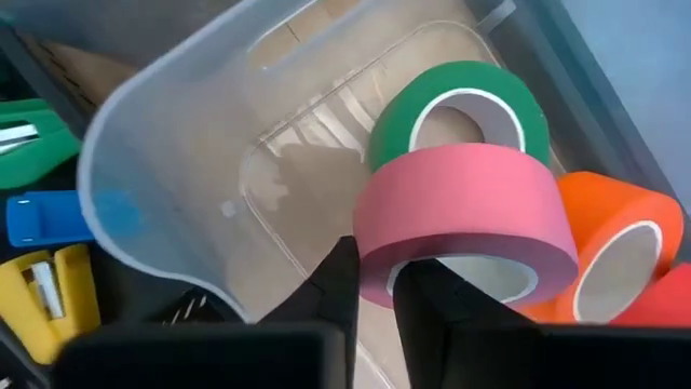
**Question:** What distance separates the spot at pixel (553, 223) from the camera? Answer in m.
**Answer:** Depth: 0.081 metres.

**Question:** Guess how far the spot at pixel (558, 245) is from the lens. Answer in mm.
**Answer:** 78 millimetres, roughly.

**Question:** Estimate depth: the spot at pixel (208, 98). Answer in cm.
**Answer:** That's 14.0 centimetres.

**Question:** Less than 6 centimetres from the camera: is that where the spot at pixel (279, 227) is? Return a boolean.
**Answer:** False

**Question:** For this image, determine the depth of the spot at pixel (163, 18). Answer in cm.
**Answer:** I'd say 13.4 centimetres.

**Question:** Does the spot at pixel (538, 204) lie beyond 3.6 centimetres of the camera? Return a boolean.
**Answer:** True

